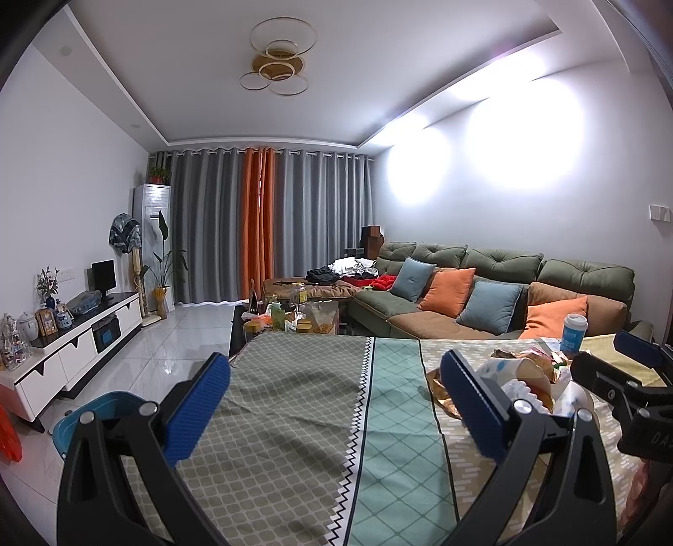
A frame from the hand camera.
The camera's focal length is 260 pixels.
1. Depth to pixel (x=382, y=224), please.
380.1 centimeters, roughly.
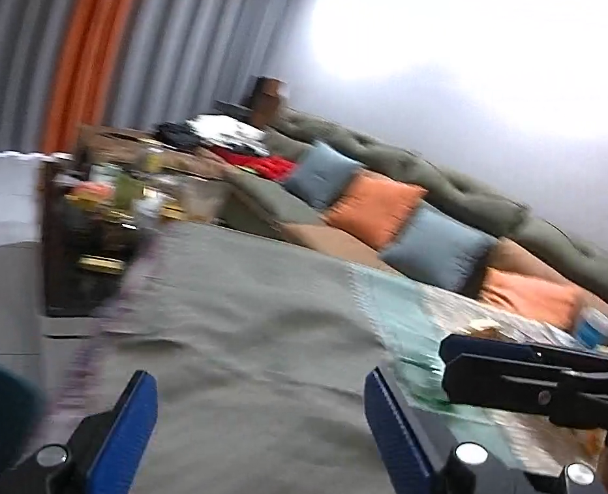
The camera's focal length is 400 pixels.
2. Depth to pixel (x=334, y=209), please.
218.4 centimeters, roughly.
